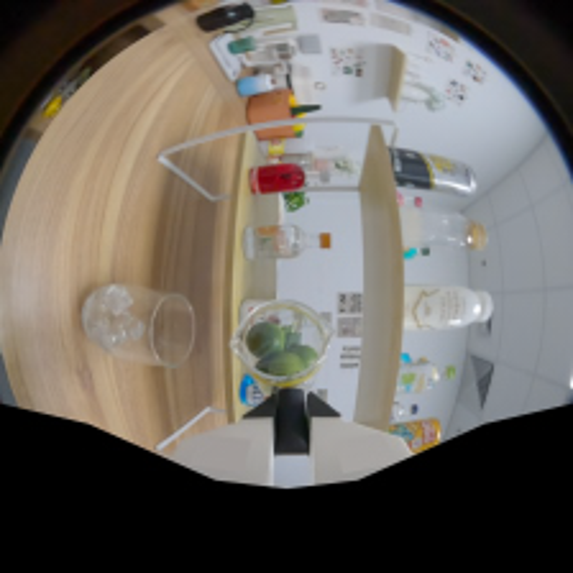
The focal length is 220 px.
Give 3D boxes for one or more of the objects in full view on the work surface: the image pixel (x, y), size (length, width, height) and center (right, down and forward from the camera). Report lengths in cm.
- clear glass cup: [129, 321]; [6.4, 6.4, 13.6]; [-15.8, 3.4, 17.1] cm

